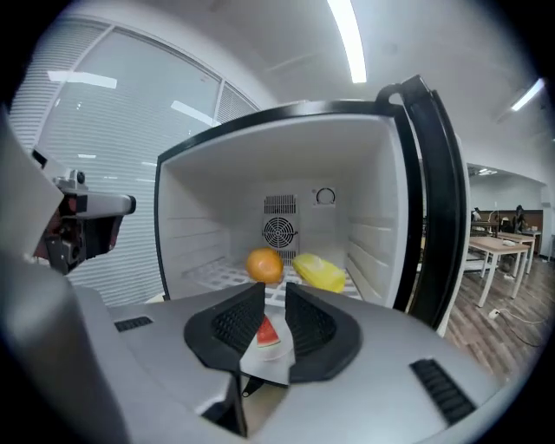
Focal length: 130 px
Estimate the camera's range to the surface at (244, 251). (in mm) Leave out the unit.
387
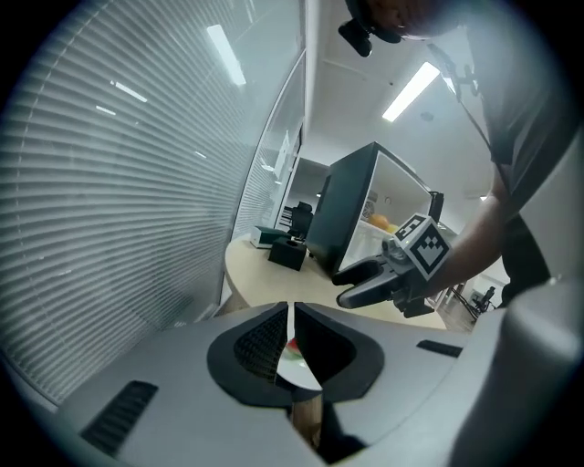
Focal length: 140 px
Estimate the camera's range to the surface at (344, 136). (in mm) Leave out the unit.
2688
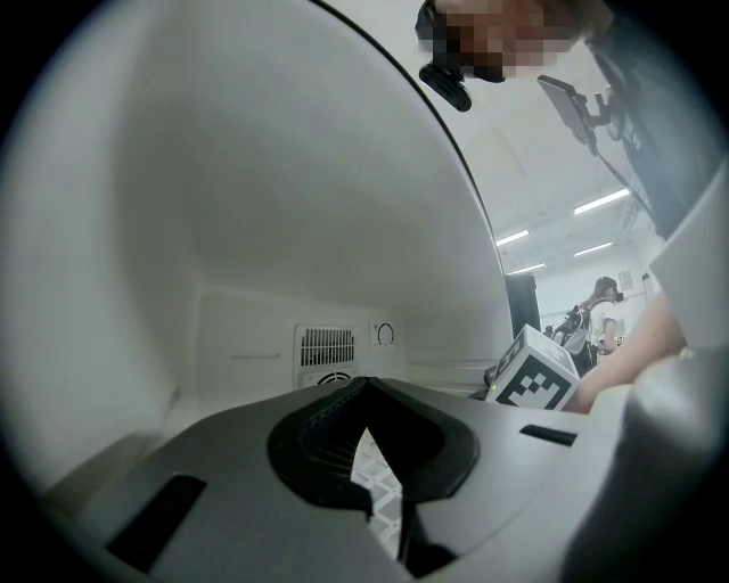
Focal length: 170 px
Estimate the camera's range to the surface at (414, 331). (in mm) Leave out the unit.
336
